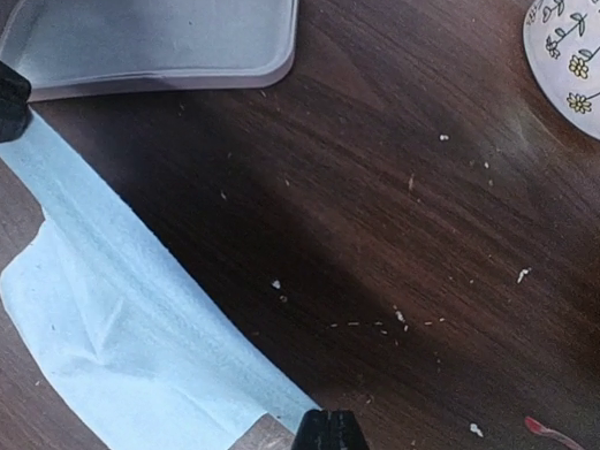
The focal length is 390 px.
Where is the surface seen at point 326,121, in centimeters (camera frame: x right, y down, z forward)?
(1.1, -4.2, 15.5)

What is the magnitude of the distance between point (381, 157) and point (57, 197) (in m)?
0.118

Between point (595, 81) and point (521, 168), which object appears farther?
point (521, 168)

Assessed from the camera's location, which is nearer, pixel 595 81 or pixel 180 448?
pixel 595 81

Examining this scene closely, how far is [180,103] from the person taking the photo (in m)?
0.159

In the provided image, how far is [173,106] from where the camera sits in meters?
0.159

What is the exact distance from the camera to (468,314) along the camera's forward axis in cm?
14.3

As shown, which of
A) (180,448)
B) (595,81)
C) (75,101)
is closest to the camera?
(595,81)

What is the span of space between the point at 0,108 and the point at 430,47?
165 millimetres

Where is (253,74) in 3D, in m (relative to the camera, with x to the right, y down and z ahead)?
(-0.018, -0.059, 0.144)

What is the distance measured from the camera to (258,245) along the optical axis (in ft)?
0.493

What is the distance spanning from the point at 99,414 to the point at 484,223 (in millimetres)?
184

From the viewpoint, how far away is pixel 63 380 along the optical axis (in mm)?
146

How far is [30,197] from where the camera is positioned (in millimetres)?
158

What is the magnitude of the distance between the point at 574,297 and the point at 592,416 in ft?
0.204

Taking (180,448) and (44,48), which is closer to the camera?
(180,448)

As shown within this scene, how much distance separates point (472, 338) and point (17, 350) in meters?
0.207

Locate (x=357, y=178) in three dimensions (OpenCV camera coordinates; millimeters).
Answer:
(23, -18, 152)

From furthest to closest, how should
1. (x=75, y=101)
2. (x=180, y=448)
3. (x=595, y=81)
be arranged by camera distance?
(x=75, y=101) > (x=180, y=448) > (x=595, y=81)

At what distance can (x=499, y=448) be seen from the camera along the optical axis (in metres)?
0.135

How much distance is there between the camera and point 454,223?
14.8 centimetres

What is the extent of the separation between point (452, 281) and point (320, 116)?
0.278 ft

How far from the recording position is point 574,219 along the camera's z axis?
0.476 ft
